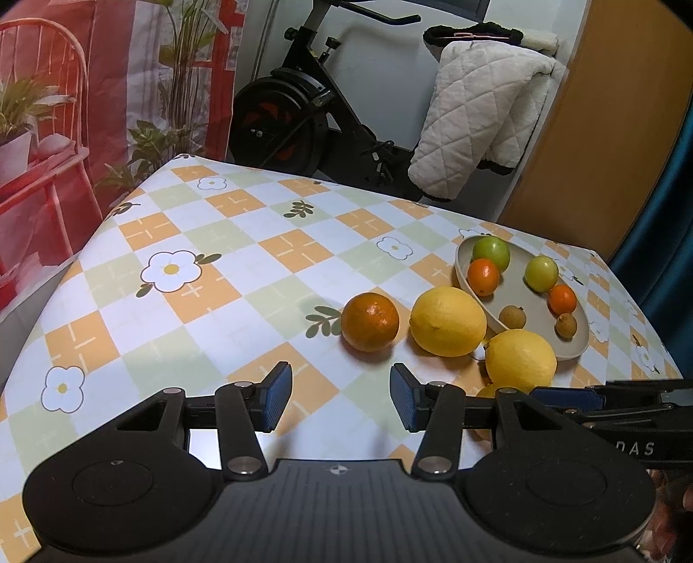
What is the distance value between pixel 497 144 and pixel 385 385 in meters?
0.80

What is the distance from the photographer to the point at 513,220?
689 millimetres

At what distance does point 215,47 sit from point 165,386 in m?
0.92

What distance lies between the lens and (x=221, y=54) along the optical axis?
694 mm

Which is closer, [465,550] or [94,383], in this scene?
[465,550]

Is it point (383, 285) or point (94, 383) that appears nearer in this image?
point (94, 383)

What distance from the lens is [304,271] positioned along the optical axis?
299mm

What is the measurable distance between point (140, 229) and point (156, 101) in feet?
1.95

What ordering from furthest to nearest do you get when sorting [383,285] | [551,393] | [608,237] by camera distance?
1. [608,237]
2. [383,285]
3. [551,393]

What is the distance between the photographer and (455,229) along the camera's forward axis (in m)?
0.44

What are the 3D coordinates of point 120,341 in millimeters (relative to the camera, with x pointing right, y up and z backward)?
(-160, -35, -196)

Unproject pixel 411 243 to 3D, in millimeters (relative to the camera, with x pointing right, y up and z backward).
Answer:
(87, 61, -382)

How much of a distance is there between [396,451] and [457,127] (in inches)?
30.79

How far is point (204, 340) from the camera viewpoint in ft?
0.72

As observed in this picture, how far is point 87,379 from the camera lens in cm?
16.8

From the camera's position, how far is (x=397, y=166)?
1010 mm

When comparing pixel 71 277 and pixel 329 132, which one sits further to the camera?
pixel 329 132

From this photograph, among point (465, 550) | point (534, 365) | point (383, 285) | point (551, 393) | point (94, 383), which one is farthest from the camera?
point (383, 285)

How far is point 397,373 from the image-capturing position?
0.13m

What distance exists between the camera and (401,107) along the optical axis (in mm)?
1148

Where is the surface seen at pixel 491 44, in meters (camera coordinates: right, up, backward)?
(0.418, 0.683, -0.616)

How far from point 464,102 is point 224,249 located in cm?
72.4

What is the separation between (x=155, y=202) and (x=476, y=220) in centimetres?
47.4
